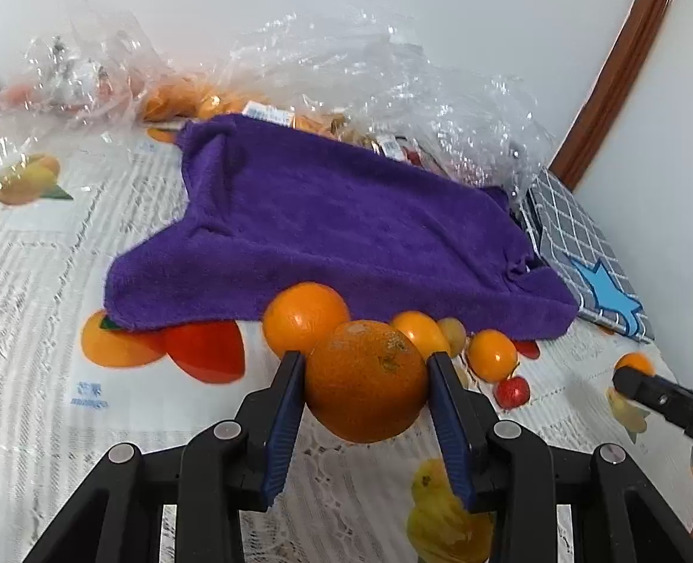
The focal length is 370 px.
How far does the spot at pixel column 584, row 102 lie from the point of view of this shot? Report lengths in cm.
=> roughly 60.7 centimetres
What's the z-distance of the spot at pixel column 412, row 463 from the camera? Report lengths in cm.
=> roughly 16.3 centimetres
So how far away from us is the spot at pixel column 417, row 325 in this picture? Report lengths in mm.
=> roughly 202 millimetres
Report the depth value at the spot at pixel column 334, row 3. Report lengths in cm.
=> roughly 38.6 centimetres
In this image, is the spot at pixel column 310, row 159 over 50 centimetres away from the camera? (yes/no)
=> no
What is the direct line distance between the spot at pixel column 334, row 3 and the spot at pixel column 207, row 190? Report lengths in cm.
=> roughly 37.2 centimetres
